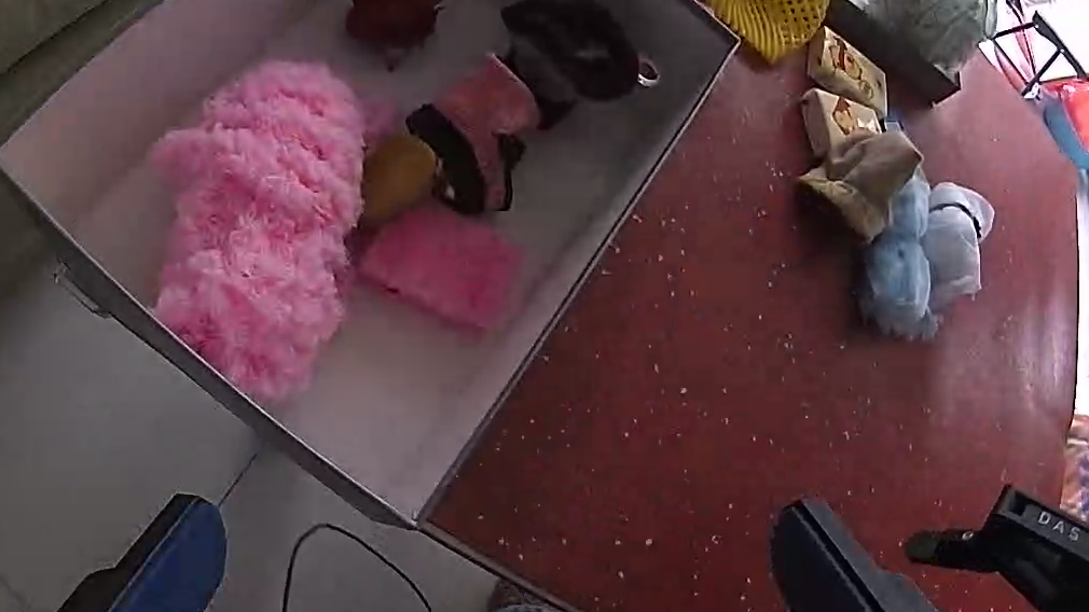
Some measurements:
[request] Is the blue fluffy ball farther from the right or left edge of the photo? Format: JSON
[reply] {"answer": "left"}
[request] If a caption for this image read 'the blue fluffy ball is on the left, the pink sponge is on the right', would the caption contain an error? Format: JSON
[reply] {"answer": "yes"}
